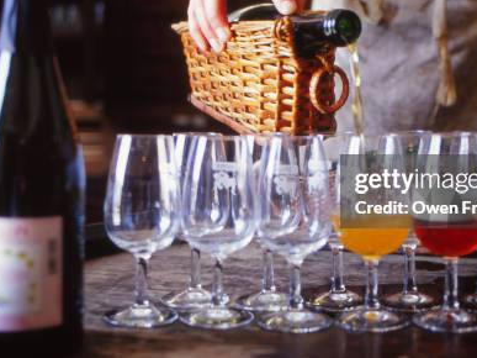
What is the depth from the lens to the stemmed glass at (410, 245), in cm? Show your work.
Edges: (400, 131), (409, 310)
Actual span across the view ≈ 23.4 cm
Span in the image = √((409 - 400)² + (310 - 131)²) = 179 px
Focal length ≈ 840 px
Depth = focal length × actual span / span in the image = 840 × 23.4 / 179 = 109.8 cm
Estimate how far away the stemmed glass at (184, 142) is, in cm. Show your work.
Edges: (187, 133), (187, 310)
Actual span across the view ≈ 22.6 cm
Span in the image = 310 - 133 = 177 px
Depth = focal length × actual span / span in the image = 840 × 22.6 / 177 = 107.3 cm
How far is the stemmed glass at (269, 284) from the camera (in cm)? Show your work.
Edges: (265, 136), (247, 309)
Actual span across the view ≈ 22.0 cm
Span in the image = √((265 - 247)² + (309 - 136)²) = 174 px
Depth = focal length × actual span / span in the image = 840 × 22.0 / 174 = 106.2 cm
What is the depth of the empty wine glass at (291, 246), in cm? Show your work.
Edges: (297, 140), (295, 333)
Actual span across the view ≈ 23.3 cm
Span in the image = √((297 - 295)² + (333 - 140)²) = 193 px
Depth = focal length × actual span / span in the image = 840 × 23.3 / 193 = 101.4 cm
